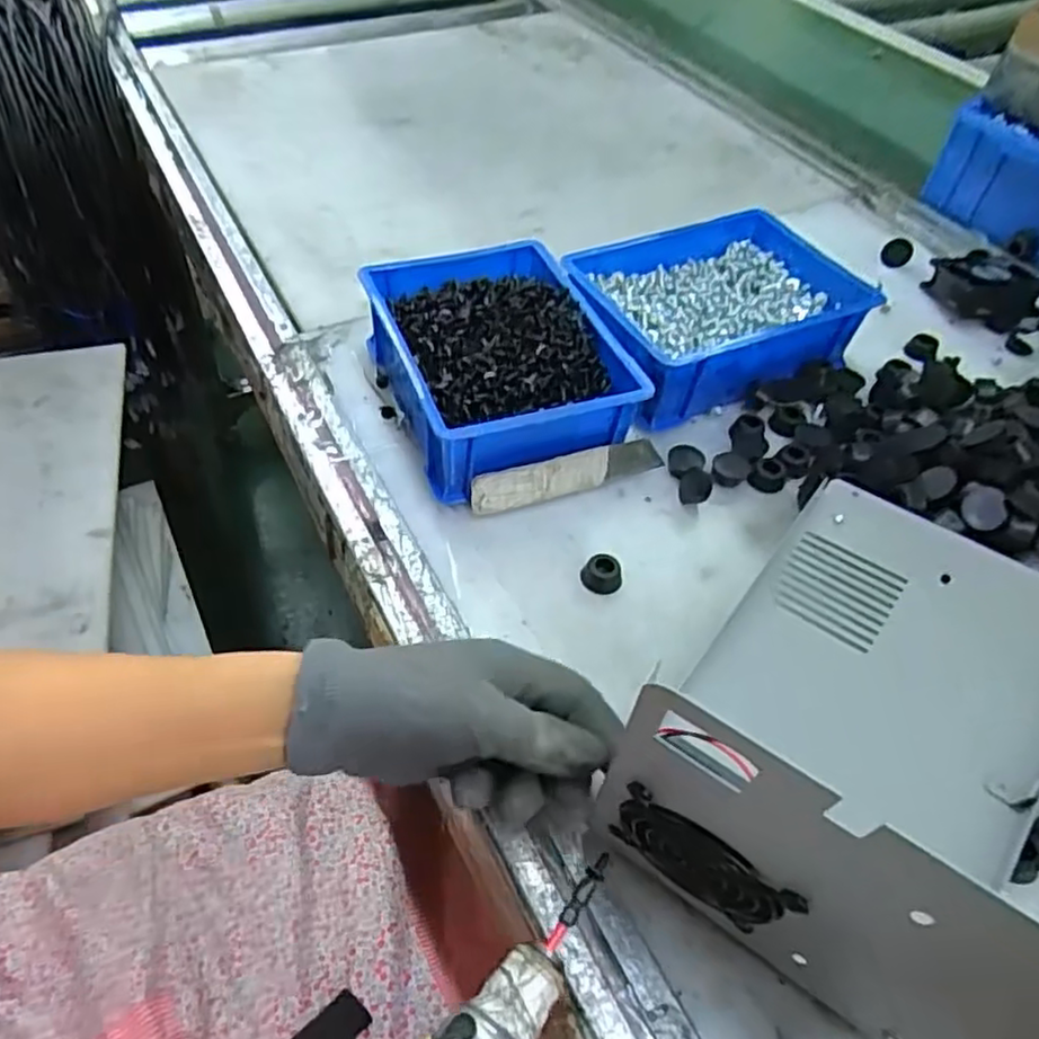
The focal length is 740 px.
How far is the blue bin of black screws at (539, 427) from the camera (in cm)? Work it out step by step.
Edges: (372, 266), (465, 504)
Physical size across the view ≈ 18.0 cm
Apparent size = √((465 - 372)² + (504 - 266)²) = 256 px
Distance from the camera = focal length × physical size / apparent size = 740 × 18.0 / 256 = 52.0 cm
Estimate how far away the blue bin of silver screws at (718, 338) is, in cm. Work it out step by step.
Edges: (647, 377), (878, 287)
Physical size across the view ≈ 18.9 cm
Apparent size = √((878 - 647)² + (377 - 287)²) = 248 px
Distance from the camera = focal length × physical size / apparent size = 740 × 18.9 / 248 = 56.4 cm
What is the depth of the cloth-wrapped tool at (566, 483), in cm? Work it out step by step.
Edges: (469, 501), (659, 453)
Physical size across the view ≈ 12.9 cm
Apparent size = √((659 - 469)² + (501 - 453)²) = 196 px
Distance from the camera = focal length × physical size / apparent size = 740 × 12.9 / 196 = 48.7 cm
